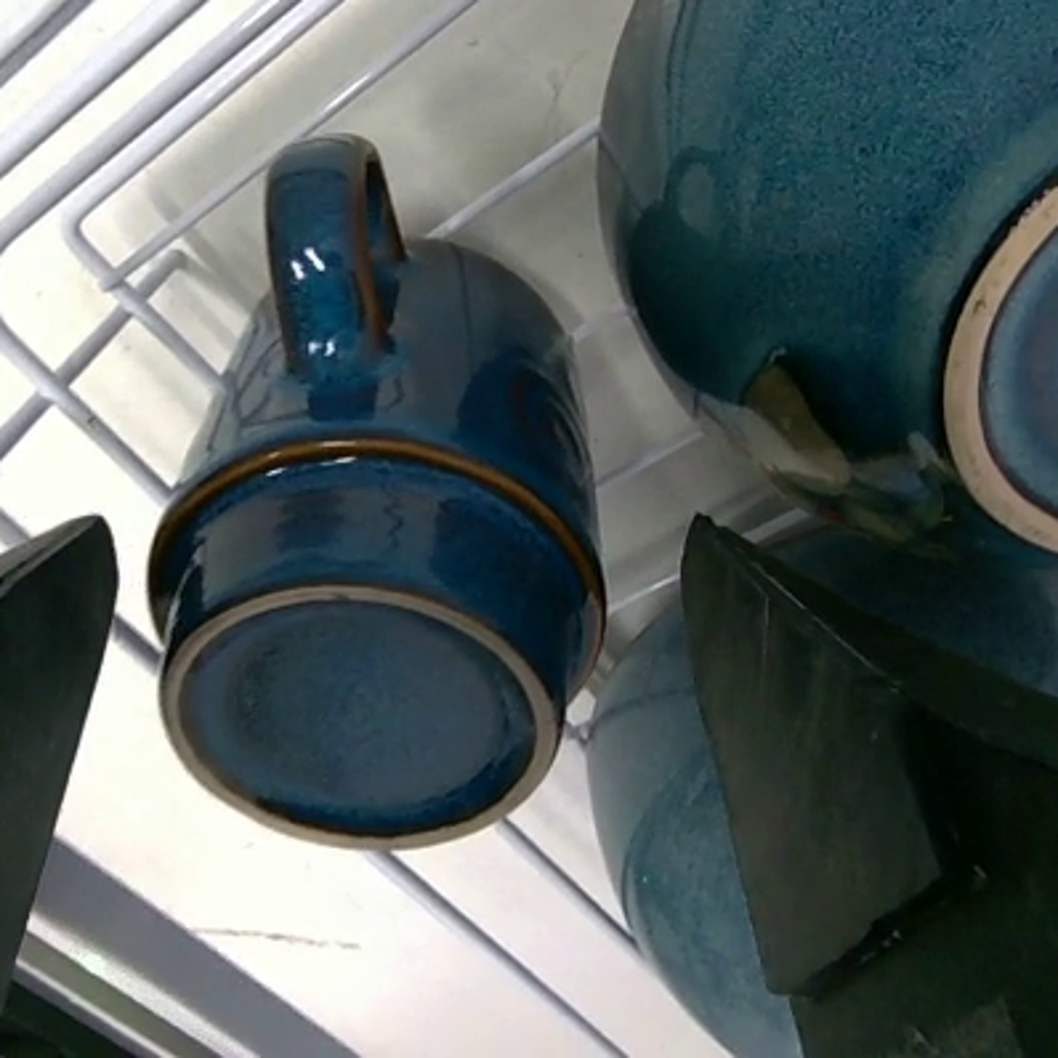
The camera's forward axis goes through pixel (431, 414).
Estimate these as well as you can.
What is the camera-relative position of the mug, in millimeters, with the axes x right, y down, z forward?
(-9, 35, 130)
